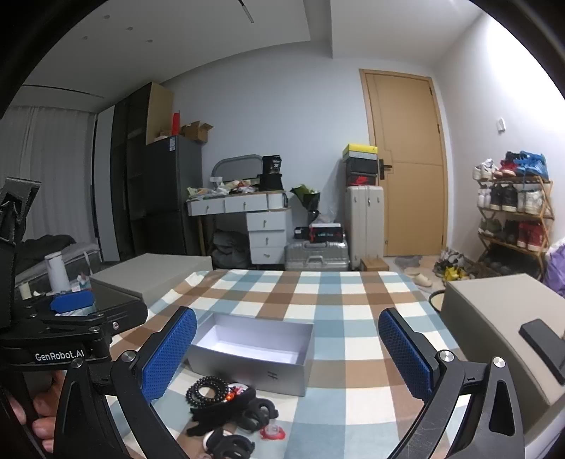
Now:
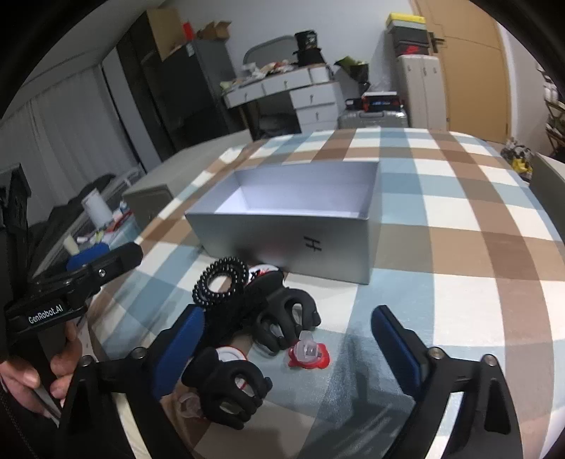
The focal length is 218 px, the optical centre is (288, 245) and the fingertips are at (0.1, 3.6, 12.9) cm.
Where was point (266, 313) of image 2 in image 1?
[248, 410]
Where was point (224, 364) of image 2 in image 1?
[227, 437]
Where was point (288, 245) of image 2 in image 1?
[254, 374]
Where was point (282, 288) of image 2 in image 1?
[255, 398]
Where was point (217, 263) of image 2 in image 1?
[204, 379]
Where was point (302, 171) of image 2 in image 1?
[262, 324]
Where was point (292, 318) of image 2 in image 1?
[262, 413]
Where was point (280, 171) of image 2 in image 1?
[247, 322]
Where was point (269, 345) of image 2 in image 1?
[248, 428]
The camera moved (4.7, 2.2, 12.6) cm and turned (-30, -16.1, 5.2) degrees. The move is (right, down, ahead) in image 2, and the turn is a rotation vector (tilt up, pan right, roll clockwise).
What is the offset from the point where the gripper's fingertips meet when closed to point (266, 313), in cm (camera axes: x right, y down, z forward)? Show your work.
Same point in image 1: (248, 410)
Lens distortion: too large to triangulate
Depth by eye ≈ 13.8 cm
Right of the camera ≈ -1.5 cm
Down from the camera ≈ 4.5 cm
From the fingertips = (right, down, depth) - fingertips = (-1.5, 4.5, 13.8) - (0.1, 3.6, 12.9) = (-1.6, 0.9, 0.9) cm
Between the fingers? maybe
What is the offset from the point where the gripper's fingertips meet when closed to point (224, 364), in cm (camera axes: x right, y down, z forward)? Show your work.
Same point in image 1: (227, 437)
Lens distortion: too large to triangulate
Depth by eye ≈ 11.7 cm
Right of the camera ≈ -4.0 cm
Down from the camera ≈ 7.4 cm
From the fingertips = (right, down, depth) - fingertips = (-4.0, 7.4, 11.7) - (0.1, 3.6, 12.9) = (-4.1, 3.8, -1.2) cm
Between the fingers? no
